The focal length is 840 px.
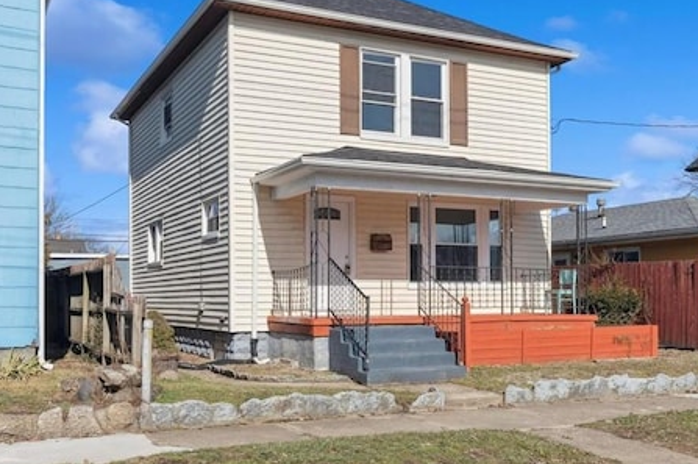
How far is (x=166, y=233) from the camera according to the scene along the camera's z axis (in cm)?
1882

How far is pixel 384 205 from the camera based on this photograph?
15.8 meters

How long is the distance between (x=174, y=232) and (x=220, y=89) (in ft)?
13.8

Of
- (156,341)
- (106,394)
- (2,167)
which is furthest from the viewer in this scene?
(156,341)

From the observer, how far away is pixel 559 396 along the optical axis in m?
11.3

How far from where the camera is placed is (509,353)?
1407cm

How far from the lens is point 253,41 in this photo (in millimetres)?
14947

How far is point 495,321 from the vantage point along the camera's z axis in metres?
14.1

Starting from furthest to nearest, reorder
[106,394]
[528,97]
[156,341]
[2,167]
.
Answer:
1. [528,97]
2. [156,341]
3. [2,167]
4. [106,394]

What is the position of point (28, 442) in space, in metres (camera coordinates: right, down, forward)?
(-2.98, 1.97, 7.94)

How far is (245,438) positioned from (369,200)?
789cm

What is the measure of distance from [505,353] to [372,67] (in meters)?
5.95

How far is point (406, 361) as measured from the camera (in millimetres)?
12537

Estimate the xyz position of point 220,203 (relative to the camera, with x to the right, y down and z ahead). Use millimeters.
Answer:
(-2282, -503, 15082)

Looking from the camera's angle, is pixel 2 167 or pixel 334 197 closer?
pixel 2 167

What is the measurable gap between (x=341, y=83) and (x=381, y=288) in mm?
3883

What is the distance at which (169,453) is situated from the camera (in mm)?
7443

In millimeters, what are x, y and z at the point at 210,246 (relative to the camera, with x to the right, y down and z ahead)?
(-2584, 260, 15745)

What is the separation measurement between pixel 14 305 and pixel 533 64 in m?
11.2

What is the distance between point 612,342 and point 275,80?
306 inches

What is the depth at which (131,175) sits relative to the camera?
73.0 feet

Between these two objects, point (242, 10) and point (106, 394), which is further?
point (242, 10)
